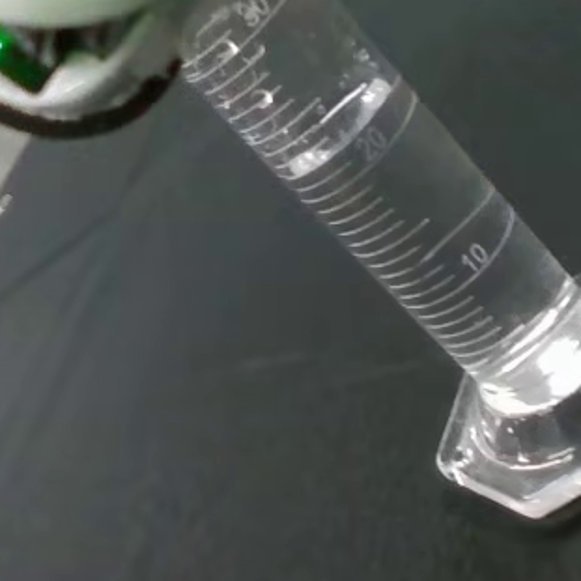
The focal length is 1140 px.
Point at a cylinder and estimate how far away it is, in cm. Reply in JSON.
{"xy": [284, 66], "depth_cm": 18.0}
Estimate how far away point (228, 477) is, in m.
0.31
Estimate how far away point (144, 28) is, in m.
0.17
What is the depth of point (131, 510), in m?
0.34
